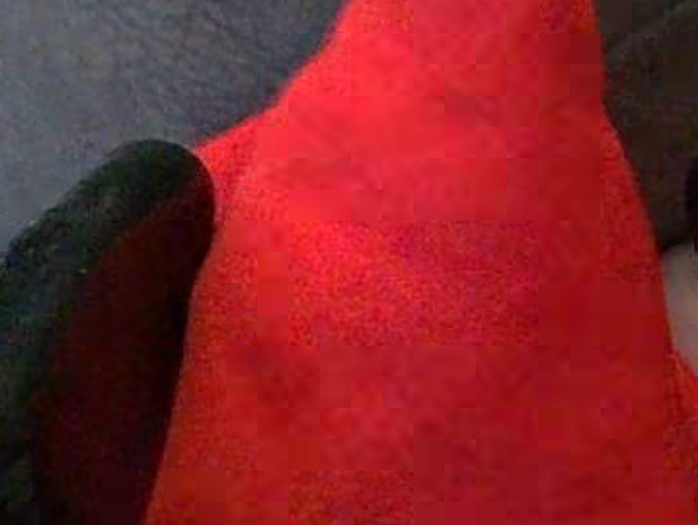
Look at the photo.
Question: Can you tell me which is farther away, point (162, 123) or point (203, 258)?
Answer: point (162, 123)

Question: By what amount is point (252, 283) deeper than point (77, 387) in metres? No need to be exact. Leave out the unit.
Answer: 0.02

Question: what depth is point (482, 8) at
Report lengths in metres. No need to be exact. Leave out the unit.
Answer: 0.09

